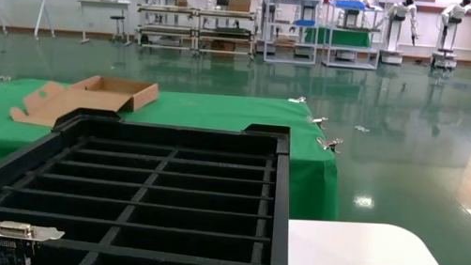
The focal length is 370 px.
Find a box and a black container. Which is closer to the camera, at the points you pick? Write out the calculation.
Box: at (53, 101), depth: about 111.7 cm
Black container: at (184, 206), depth: about 42.3 cm
Compare the depths: 42.3 < 111.7
Answer: black container
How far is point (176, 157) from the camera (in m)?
0.52
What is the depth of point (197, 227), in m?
0.39
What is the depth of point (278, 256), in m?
0.30
